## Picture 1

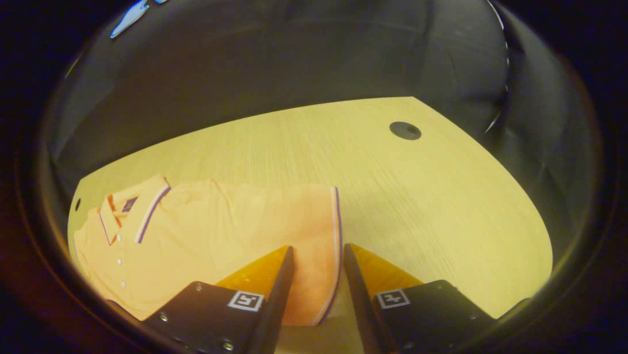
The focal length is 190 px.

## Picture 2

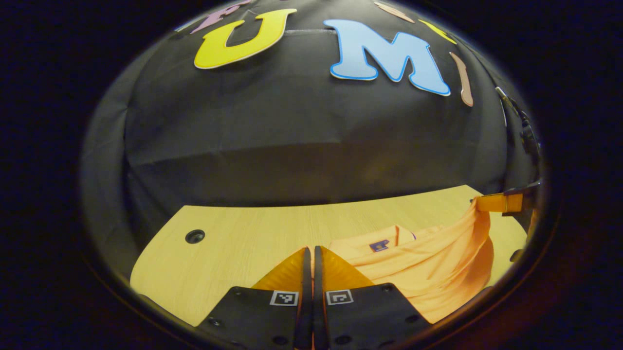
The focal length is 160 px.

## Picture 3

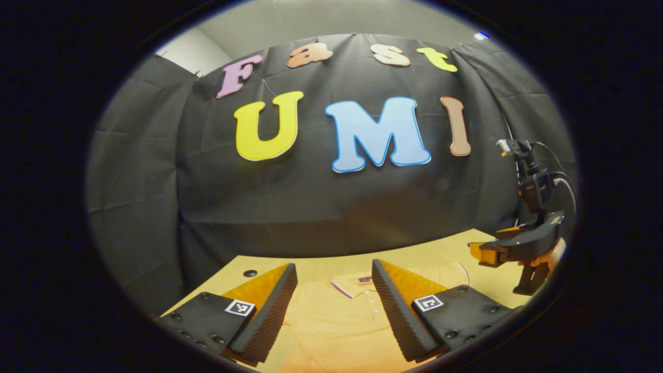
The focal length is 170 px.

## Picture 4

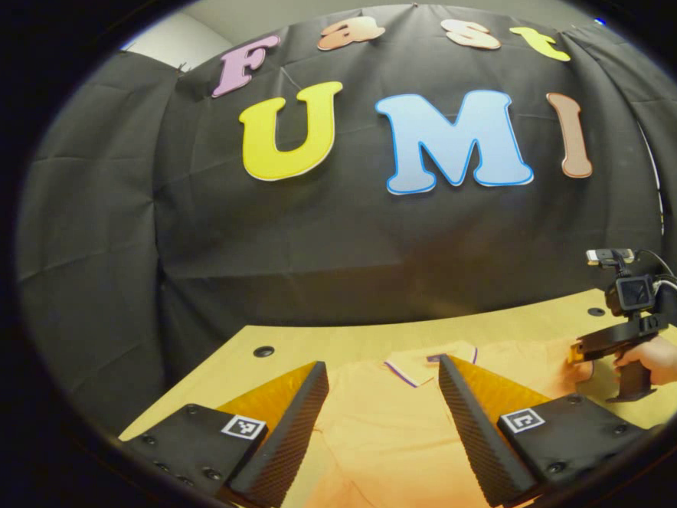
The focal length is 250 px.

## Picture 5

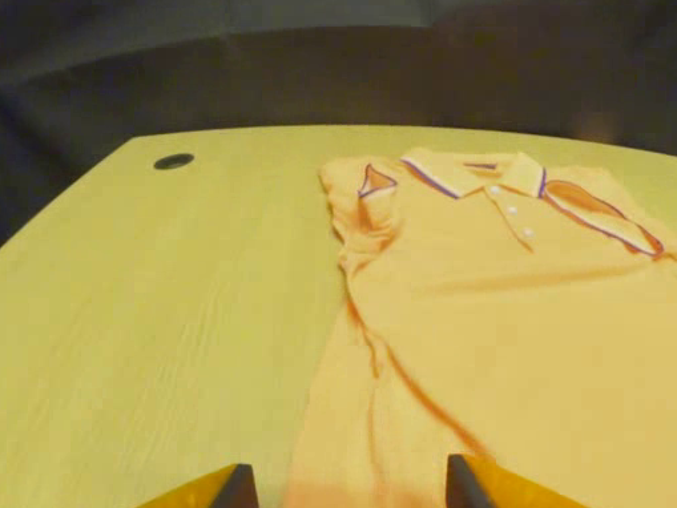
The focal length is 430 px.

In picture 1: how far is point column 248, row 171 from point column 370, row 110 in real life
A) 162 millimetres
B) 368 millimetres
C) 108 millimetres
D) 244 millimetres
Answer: D
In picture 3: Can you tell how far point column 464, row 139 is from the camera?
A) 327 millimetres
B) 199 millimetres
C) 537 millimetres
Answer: C
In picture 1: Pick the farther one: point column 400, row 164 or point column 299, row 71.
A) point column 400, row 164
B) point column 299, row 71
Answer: B
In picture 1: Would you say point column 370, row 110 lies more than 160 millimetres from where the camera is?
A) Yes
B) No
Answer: A
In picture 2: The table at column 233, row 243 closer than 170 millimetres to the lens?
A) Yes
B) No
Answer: B
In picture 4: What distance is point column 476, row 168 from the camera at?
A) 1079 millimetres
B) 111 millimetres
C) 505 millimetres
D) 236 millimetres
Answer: C
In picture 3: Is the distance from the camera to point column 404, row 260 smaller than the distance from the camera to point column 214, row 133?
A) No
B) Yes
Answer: B
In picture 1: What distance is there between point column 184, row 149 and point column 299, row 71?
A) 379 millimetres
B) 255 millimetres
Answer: B
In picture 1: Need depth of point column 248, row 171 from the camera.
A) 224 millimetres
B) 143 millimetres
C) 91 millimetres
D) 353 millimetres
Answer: A
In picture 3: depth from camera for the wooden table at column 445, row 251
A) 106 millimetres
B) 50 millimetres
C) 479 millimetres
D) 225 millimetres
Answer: C
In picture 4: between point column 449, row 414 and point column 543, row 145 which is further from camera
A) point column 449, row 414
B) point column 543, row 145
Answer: B
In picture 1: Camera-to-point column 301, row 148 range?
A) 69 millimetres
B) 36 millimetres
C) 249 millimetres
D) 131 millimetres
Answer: C
